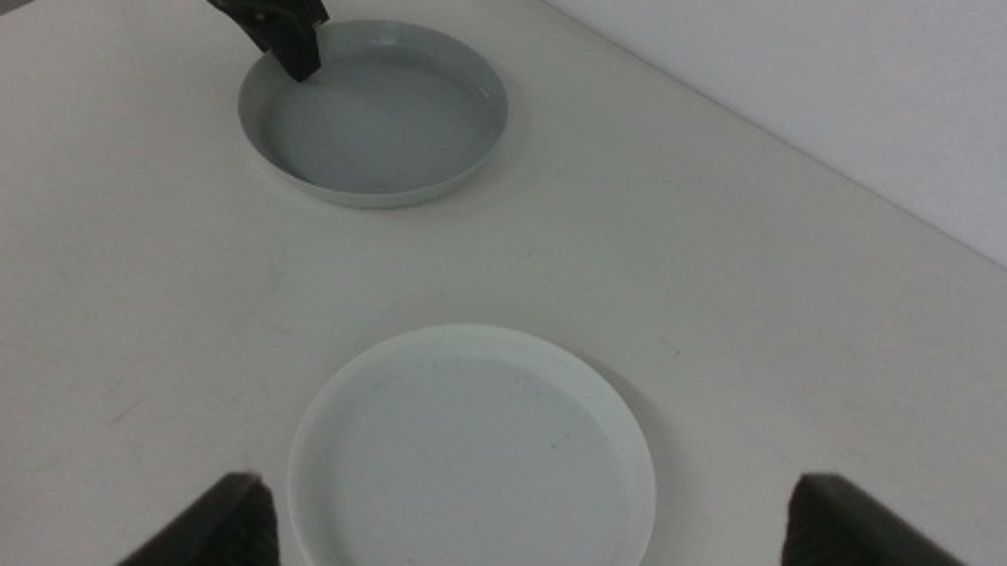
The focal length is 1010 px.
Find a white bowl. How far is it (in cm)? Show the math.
Position in the image: (473, 484)
Opposite edges: (286, 492), (656, 492)
Span in pixels = 656 − 286 = 370 px
Actual span ≈ 18.9 cm
Distance from the camera = focal length × actual span ÷ span in pixels = 1010 × 18.9 ÷ 370 = 51.6 cm
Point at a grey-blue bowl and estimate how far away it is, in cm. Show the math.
Position in the image: (377, 112)
Opposite edges: (239, 113), (506, 113)
Span in pixels = 506 − 239 = 267 px
Actual span ≈ 18.3 cm
Distance from the camera = focal length × actual span ÷ span in pixels = 1010 × 18.3 ÷ 267 = 69.2 cm
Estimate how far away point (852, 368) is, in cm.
59.6
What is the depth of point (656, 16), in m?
0.749
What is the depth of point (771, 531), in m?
0.527
